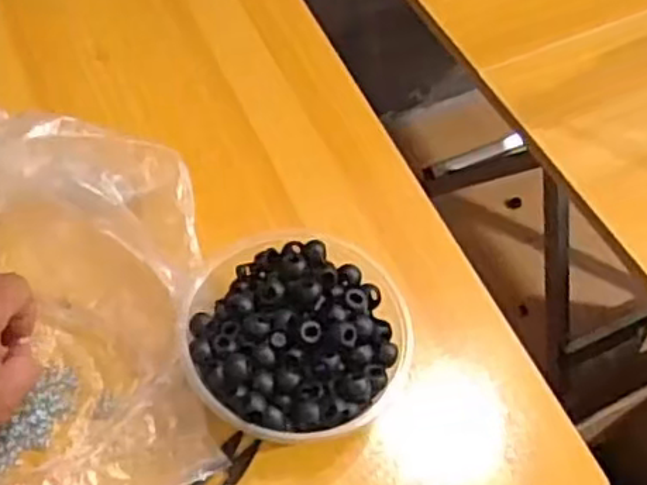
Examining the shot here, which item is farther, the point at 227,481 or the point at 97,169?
the point at 97,169

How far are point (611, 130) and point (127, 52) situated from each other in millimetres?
421

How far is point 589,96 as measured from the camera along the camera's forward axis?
29.05 inches

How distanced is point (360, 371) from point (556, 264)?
1.905 ft

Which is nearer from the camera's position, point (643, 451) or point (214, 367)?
point (214, 367)

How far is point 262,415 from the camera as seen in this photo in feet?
1.537

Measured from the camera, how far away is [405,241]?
0.613 m

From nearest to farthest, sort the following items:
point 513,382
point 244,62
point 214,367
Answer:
point 214,367 → point 513,382 → point 244,62

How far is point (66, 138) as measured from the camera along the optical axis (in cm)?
57.5

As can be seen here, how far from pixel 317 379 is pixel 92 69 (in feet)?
1.145

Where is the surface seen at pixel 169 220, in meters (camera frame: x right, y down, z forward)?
(-0.114, -0.016, 0.599)

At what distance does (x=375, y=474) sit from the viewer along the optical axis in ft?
1.731

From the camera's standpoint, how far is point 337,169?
64.5 centimetres

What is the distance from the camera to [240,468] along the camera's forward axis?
1.688 feet

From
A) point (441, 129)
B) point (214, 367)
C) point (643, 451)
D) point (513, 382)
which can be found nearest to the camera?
point (214, 367)

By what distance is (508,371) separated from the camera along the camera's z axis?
0.565 meters

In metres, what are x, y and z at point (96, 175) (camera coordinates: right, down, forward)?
(-0.165, -0.049, 0.585)

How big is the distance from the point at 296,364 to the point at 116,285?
152mm

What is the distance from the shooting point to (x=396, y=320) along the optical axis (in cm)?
53.2

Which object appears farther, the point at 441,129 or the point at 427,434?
the point at 441,129

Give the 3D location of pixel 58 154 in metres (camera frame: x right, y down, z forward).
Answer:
(-0.190, -0.063, 0.576)

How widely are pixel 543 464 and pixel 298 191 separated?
26.3 centimetres

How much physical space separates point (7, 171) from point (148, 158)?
100mm
